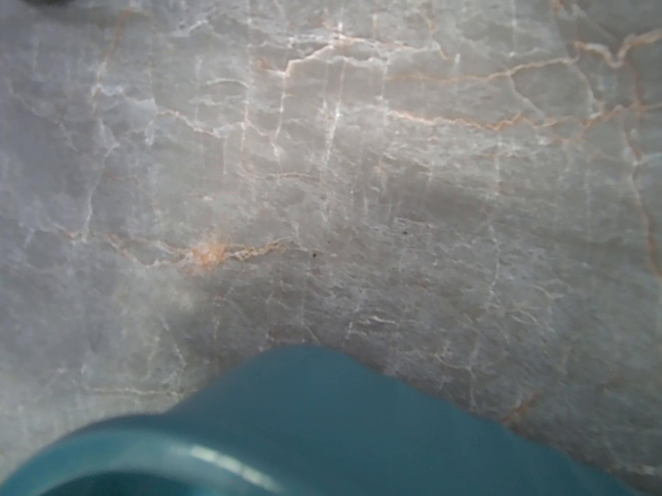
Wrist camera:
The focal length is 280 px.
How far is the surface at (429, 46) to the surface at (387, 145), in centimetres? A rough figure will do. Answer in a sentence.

The real-world distance between the surface at (429, 46) and the surface at (387, 145) is approximately 3 centimetres.

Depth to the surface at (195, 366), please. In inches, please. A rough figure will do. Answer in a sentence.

The camera sees the surface at (195, 366) at a depth of 5 inches.

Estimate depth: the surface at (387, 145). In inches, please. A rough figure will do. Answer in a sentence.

The distance from the camera to the surface at (387, 145) is 4 inches.

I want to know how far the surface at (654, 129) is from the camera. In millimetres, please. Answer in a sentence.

The surface at (654, 129) sits 76 millimetres from the camera.

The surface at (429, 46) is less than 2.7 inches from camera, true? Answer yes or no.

No.

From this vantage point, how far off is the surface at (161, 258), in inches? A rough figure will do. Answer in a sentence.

The range from the camera to the surface at (161, 258) is 5 inches.

